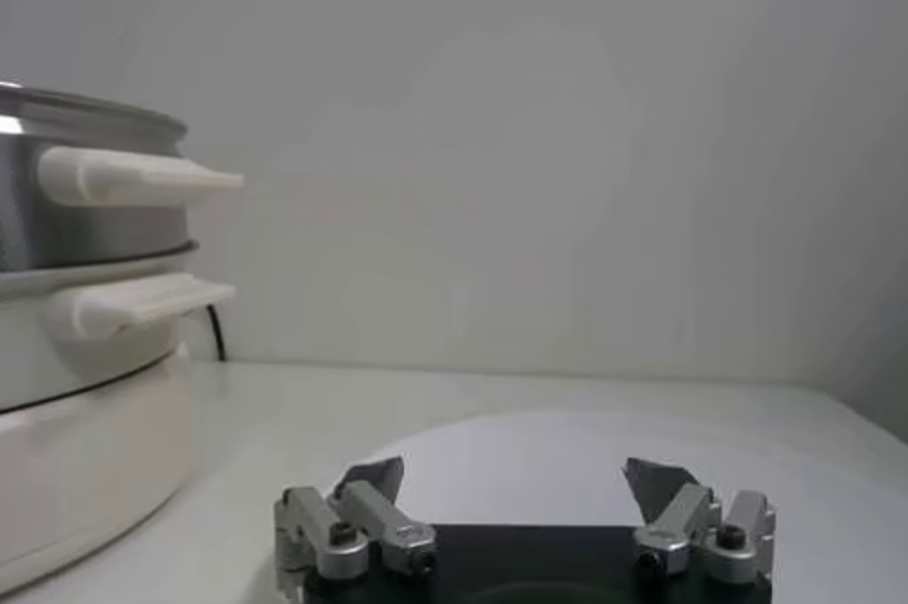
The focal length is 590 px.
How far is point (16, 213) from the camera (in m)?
0.238
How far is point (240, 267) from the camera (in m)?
0.610
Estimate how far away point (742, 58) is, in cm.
52.8
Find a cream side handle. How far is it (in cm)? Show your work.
Location: (134, 181)
Edge pixels: (138, 206), (141, 154)
Apparent span = sqrt((141 - 138)^2 + (206 - 154)^2) = 52 px
Physical span: about 2.3 cm
Distance = focal length * physical span / apparent span = 590 * 2.3 / 52 = 26.1 cm
